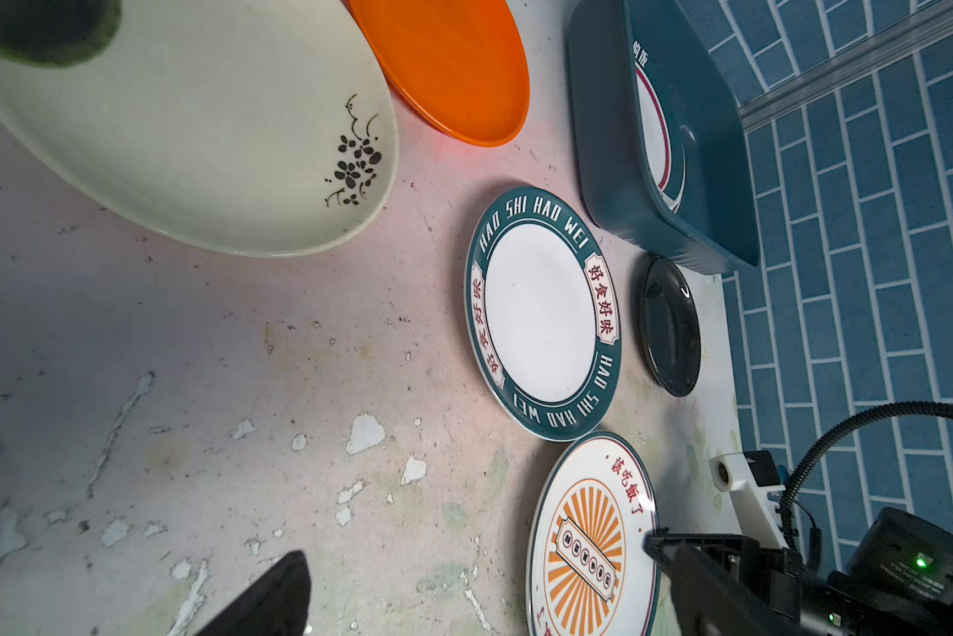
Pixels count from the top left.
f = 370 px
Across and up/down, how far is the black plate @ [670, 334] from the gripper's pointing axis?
In the gripper's frame, pointing the fingers straight at the black plate @ [670, 334] calls for a shift of 8.7 inches to the right and 3.7 inches down.
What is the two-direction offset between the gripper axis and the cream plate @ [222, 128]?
Shift 4.6 inches to the left and 3.8 inches up.
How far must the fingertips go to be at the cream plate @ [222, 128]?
7.9 inches from the fingertips.
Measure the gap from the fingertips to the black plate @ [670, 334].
Looks like 16.3 inches.
